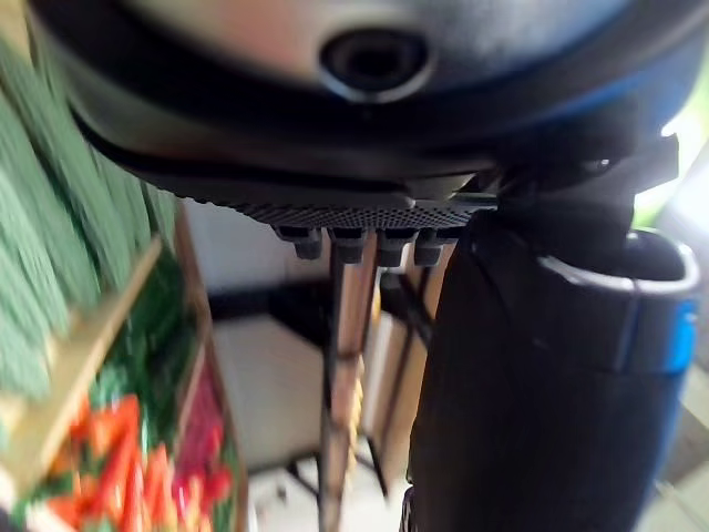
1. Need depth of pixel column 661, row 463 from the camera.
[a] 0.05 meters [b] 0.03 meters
a
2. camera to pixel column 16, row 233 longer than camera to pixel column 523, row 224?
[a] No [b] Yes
b
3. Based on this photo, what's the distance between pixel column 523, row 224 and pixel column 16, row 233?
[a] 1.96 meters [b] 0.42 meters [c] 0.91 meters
b
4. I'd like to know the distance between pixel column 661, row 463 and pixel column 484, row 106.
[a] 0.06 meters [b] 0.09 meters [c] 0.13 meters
a
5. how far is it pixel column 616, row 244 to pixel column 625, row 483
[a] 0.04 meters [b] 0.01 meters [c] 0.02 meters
a
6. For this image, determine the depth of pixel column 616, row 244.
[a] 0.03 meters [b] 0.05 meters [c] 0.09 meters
b
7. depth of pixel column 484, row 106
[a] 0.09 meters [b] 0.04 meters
b
